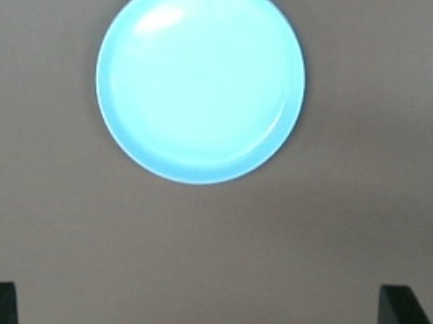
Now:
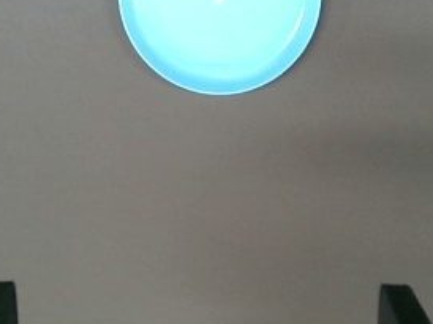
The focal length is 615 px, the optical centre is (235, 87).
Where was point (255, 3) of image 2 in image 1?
[235, 93]
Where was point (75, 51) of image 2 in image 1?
[43, 118]
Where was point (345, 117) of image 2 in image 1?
[313, 219]
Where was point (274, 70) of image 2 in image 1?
[246, 163]
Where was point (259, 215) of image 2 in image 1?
[214, 312]
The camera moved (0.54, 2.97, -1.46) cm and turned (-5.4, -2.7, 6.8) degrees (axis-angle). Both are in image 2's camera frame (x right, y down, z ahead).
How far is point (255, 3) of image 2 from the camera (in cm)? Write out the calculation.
Same point in image 1: (235, 93)
Lens distortion: small
Without the rotation = (235, 93) rotated by (5.4, 2.7, -6.8) degrees = (261, 33)
Shift in y = 33 - 3 = 30 px
Pixels from centre = 33 - 87 = -54 px
Depth = (focal length · move down - pixels from centre · move ahead) / shift = (615 · 2.97 - (-54) · (-1.46)) / 30 = (1826.55 - 78.84) / 30 = 1747.71 / 30 = 58.3 cm
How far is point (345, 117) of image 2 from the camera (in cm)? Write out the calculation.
Same point in image 1: (313, 219)
Lens distortion: small
Without the rotation = (313, 219) rotated by (5.4, 2.7, -6.8) degrees = (353, 149)
Shift in y = 149 - 117 = 32 px
Pixels from centre = 149 - 87 = 62 px
Depth = (focal length · move down - pixels from centre · move ahead) / shift = (615 · 2.97 - 62 · (-1.46)) / 32 = (1826.55 - (-90.52)) / 32 = 1917.07 / 32 = 59.9 cm
